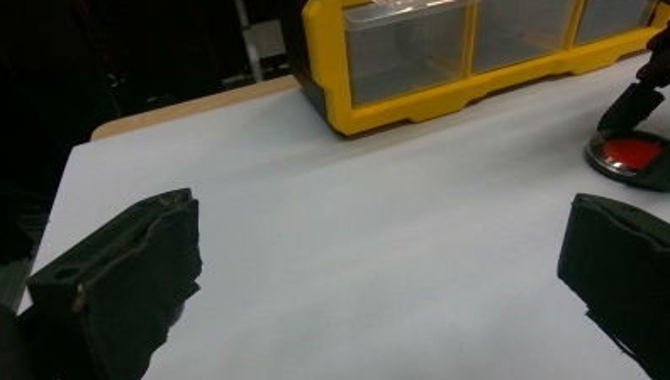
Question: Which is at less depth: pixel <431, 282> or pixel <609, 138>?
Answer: pixel <431, 282>

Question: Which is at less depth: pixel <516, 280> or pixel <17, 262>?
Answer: pixel <516, 280>

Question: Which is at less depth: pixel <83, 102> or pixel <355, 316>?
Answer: pixel <355, 316>

